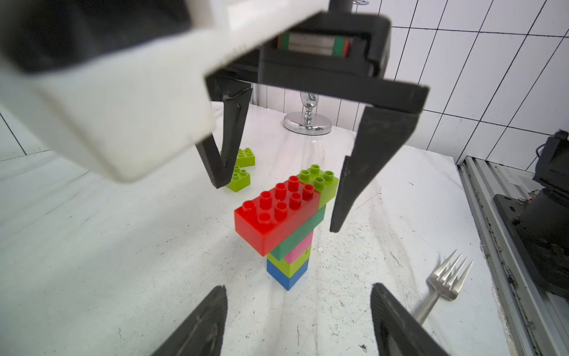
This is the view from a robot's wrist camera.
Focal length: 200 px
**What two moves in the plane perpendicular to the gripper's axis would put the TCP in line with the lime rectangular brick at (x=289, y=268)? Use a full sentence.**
It's 0.5 cm to the left and 5.9 cm down in the gripper's frame.

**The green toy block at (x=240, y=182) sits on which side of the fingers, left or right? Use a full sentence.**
Relative to my fingers, the green toy block at (x=240, y=182) is on my left.

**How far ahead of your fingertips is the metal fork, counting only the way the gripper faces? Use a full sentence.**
The gripper's remaining advance to be level with the metal fork is 7.6 cm.

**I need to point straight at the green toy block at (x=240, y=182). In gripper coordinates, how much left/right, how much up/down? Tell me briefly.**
You'd move 8.3 cm to the left and 5.4 cm down.

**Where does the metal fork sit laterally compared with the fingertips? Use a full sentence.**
The side-to-side move that centers the gripper on the metal fork is 15.9 cm to the right.

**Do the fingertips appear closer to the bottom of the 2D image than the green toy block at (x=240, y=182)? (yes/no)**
Yes.

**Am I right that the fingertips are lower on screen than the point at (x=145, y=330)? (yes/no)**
No.

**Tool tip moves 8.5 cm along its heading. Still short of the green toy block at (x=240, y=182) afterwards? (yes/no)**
Yes

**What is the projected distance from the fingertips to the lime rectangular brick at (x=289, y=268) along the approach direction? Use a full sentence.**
The forward distance from the fingertips along the approach axis to the lime rectangular brick at (x=289, y=268) is 6.2 cm.

